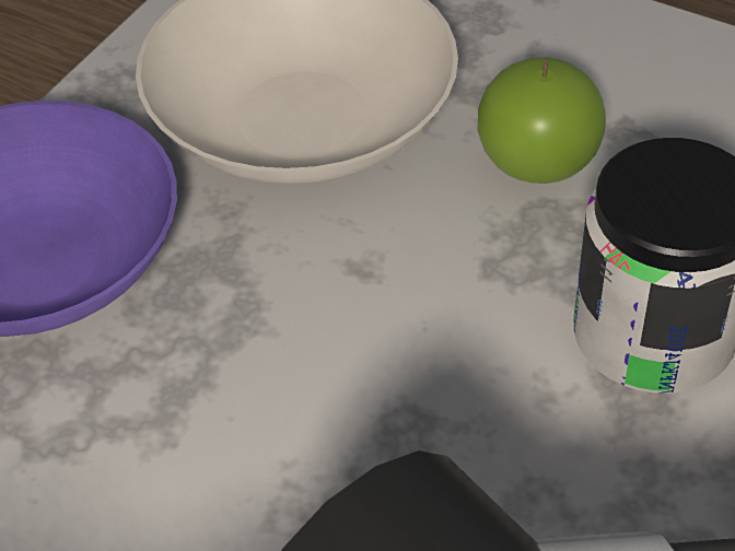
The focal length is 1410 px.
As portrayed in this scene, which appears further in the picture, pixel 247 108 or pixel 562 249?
pixel 247 108

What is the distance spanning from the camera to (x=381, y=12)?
2.943ft

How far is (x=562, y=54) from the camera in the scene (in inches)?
35.82

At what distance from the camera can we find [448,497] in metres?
0.438

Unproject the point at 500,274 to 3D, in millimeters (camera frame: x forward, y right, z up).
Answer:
(787, 74, 0)

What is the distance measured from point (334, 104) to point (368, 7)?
0.235ft

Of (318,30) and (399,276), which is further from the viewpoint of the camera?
(318,30)

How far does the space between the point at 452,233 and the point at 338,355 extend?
10.8 centimetres

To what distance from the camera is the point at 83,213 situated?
0.823 m

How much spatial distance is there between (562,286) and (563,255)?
0.078 feet

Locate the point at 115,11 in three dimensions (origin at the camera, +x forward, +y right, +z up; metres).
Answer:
(2.310, -0.411, 0.430)

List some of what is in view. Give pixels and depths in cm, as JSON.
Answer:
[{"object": "bowl", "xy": [295, 82], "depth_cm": 89.4}, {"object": "jar", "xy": [667, 264], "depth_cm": 65.5}]

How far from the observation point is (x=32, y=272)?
0.795m

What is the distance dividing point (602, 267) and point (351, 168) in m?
0.173

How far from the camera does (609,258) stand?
0.673m

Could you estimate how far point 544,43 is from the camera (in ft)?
3.011

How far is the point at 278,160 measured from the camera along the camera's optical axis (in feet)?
2.780

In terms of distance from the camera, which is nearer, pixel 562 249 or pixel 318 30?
pixel 562 249
